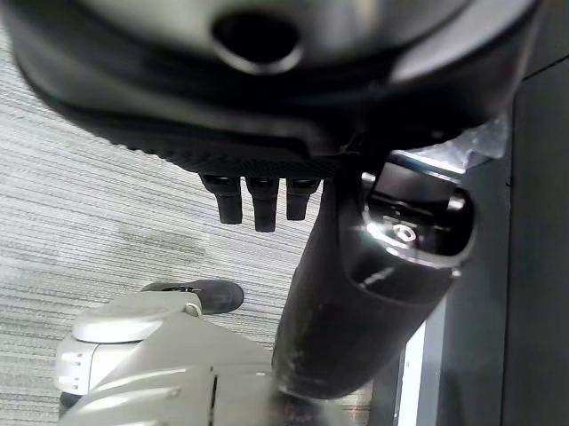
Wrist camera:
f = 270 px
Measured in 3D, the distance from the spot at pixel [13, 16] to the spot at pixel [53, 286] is 60.7 centimeters.
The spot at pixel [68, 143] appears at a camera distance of 49.9 centimeters.
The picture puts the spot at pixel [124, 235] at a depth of 52.9 centimeters.
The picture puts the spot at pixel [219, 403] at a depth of 12.9 centimeters.
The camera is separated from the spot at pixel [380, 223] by 6.7 centimeters.
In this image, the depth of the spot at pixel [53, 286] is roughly 48.3 centimeters.
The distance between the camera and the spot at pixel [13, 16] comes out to 4.3 centimeters.
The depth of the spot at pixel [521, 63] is 5.2 centimeters.
